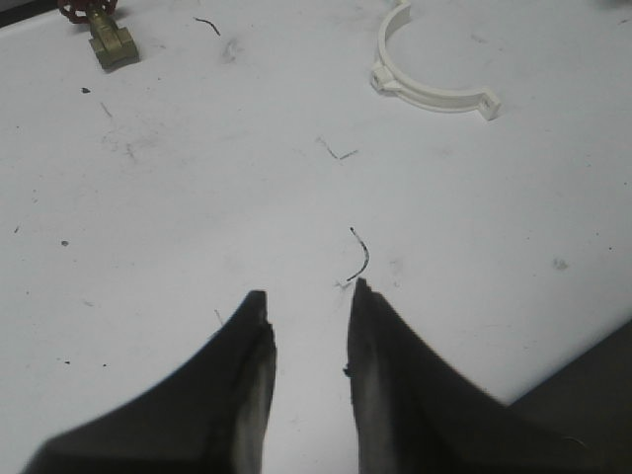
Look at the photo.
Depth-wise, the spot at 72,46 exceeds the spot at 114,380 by 13.9cm.
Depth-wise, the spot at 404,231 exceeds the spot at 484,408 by 28.4cm.
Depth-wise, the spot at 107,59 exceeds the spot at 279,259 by 7.4cm.
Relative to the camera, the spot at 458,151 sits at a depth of 39.2cm.
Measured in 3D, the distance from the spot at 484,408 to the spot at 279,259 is 27.7cm.
